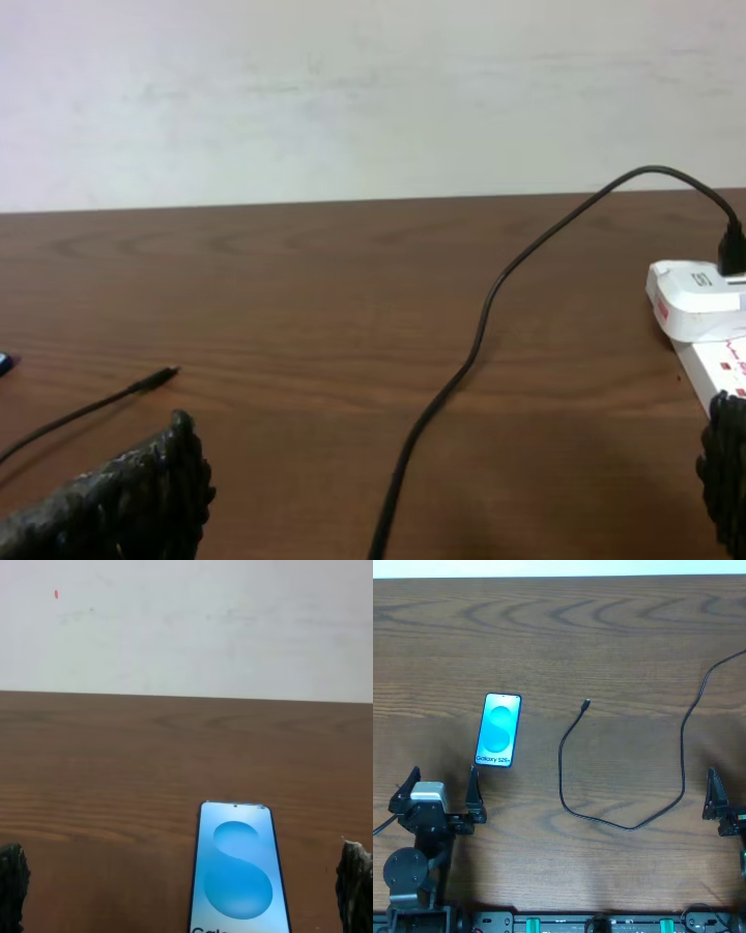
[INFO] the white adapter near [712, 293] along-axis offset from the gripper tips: 210 mm
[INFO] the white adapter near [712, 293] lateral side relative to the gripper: right
